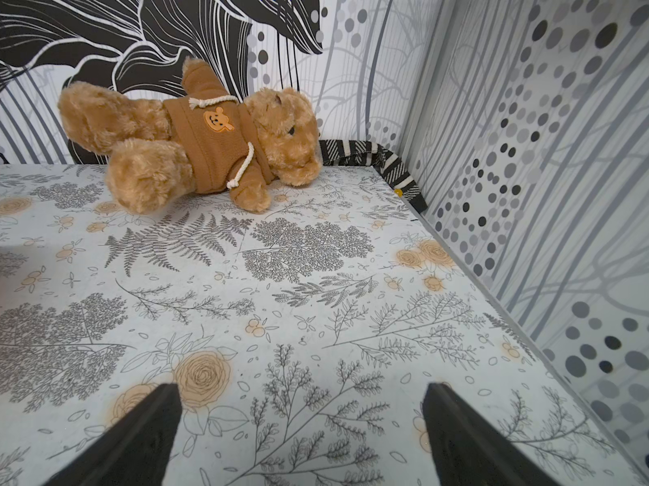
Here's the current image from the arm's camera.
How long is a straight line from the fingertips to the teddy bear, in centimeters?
30.9 cm

